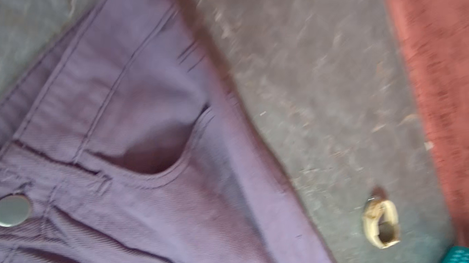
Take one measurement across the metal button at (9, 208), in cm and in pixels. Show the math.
Physical span ≈ 1.9 cm
Opposite edges: (2, 198), (20, 223)
Span in the image = √((20 − 2)² + (223 − 198)²) = 31 px
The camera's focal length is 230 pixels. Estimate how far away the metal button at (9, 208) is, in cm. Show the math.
Distance from the camera = focal length × physical span ÷ span in the image = 230 × 1.9 ÷ 31 = 14.1 cm
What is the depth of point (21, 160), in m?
0.150
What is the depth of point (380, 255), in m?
0.384
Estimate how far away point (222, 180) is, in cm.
22.1
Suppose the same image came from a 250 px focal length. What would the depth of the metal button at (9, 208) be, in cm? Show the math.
Distance from the camera = focal length × physical span ÷ span in the image = 250 × 1.9 ÷ 31 = 15.3 cm
